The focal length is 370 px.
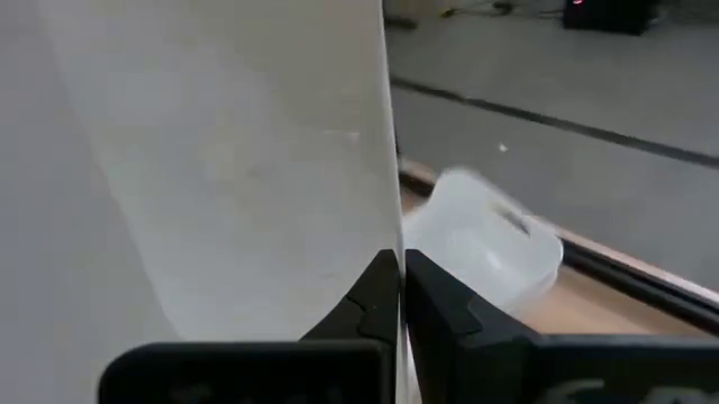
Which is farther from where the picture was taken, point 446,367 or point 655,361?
point 446,367

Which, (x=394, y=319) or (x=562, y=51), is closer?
(x=394, y=319)

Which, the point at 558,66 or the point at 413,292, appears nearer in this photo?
the point at 413,292

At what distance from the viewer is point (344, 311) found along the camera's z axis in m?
0.07

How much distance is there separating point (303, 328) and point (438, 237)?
0.19m

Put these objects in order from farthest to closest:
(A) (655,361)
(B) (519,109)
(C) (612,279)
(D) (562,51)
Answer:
(D) (562,51)
(B) (519,109)
(C) (612,279)
(A) (655,361)

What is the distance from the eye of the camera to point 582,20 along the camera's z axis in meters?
2.40

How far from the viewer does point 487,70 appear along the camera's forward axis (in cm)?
235.1

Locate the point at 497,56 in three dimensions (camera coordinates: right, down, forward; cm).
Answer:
(87.9, -98.7, 244.9)

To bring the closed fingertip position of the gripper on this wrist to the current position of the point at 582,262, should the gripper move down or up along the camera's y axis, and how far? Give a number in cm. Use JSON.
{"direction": "down", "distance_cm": 4.3}

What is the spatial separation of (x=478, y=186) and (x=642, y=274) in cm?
17.2

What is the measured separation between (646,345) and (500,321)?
30mm

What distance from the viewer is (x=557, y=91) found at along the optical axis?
6.704 ft

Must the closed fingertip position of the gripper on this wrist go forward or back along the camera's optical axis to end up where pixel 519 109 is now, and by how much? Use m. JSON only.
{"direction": "forward", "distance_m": 1.899}

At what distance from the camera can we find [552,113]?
1.92 m

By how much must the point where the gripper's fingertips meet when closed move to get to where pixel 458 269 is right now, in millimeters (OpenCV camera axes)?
(77, 46, 238)

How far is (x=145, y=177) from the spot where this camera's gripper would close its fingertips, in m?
0.17

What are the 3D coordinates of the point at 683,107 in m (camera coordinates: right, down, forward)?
(1.527, -0.459, 1.737)

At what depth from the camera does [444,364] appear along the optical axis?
64 mm

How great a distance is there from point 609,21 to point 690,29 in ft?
1.36

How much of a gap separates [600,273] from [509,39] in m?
2.65

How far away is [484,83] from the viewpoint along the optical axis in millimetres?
2254

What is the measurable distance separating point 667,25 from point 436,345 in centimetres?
299.1

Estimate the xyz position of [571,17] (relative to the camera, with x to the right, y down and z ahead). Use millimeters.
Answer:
(1385, -1257, 2445)

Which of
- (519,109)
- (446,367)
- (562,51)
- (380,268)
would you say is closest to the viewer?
(446,367)

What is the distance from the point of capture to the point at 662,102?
1.79 metres

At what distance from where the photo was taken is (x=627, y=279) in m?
0.34
